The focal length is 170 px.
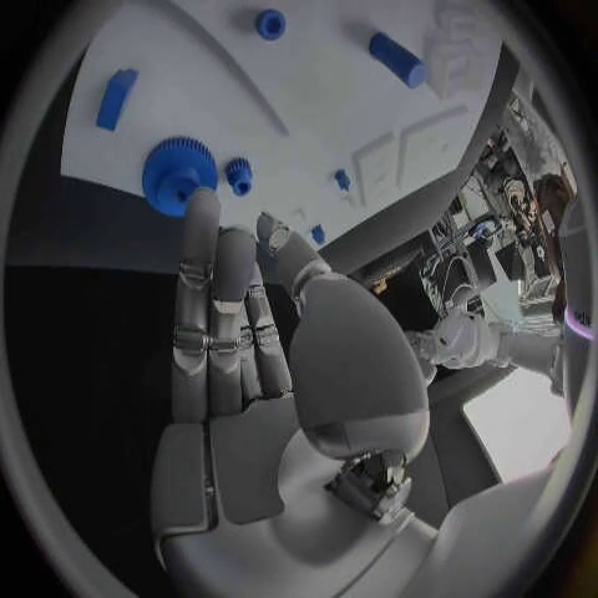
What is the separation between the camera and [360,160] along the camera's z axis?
156 millimetres

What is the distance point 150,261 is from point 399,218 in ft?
1.677

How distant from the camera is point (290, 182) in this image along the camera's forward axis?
0.541ft

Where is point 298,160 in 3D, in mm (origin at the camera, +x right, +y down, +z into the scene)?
(4, -108, 142)

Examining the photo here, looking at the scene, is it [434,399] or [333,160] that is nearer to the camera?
[333,160]

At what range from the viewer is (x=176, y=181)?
9.2cm

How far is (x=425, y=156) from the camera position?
16.6 centimetres

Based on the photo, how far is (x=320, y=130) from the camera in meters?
0.118

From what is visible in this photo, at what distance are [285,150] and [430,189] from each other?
1.126ft

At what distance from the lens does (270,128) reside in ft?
0.348

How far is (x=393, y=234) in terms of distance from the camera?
453 millimetres

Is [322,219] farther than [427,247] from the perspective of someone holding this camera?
No

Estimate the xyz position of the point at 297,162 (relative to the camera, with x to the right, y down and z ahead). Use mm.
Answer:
(3, -107, 144)

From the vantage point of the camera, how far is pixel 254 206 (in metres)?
0.177

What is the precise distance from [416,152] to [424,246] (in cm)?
130.6

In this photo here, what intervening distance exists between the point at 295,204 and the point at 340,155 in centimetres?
7.5

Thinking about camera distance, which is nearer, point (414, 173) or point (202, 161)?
point (202, 161)

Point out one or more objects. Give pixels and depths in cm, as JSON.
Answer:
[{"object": "much smaller blue gear", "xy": [238, 173], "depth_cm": 11.2}, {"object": "large blue gear", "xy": [178, 176], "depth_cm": 8.9}]
